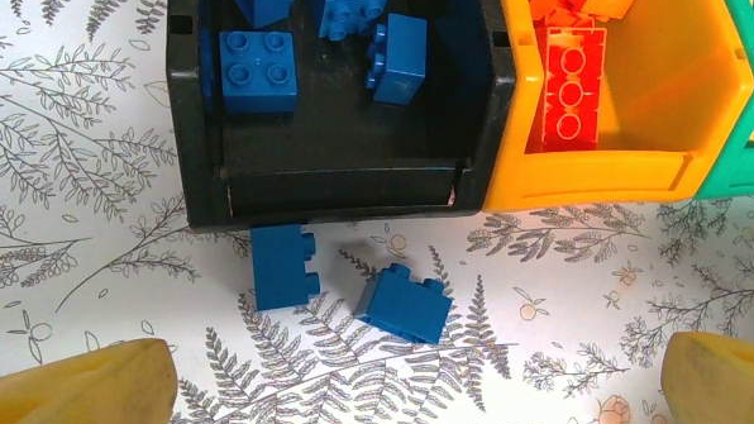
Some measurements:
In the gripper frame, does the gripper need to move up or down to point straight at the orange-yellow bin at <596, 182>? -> The gripper should go down.
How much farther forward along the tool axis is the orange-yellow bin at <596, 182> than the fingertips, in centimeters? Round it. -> I'd say 14 centimeters.
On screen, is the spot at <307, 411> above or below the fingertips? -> The spot at <307, 411> appears below the fingertips in the image.
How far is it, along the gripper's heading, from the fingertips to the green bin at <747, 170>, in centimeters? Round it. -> I'd say 16 centimeters.
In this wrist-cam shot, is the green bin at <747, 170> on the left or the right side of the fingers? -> Easy: right.
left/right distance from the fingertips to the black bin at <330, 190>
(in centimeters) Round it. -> About 3 centimeters left, I think.
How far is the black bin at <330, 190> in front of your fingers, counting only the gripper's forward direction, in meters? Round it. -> Around 0.10 meters to go.
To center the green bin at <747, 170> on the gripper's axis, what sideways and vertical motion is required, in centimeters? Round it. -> You'd move 17 centimeters right and 4 centimeters down.
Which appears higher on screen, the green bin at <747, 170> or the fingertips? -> In the picture, the green bin at <747, 170> appears higher than the fingertips.
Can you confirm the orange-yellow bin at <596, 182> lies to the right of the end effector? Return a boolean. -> true
